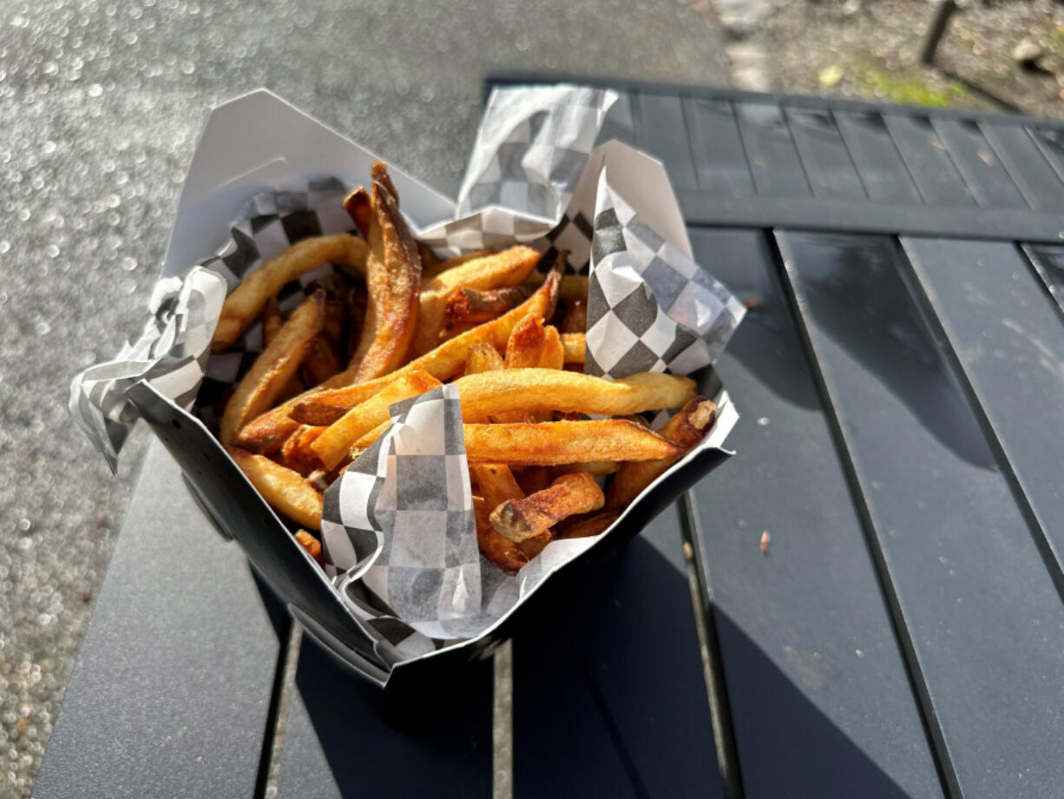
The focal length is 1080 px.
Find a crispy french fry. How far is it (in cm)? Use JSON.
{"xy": [358, 393], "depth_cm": 28.3}
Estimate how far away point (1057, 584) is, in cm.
34.2
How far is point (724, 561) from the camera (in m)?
0.339
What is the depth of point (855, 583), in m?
0.336
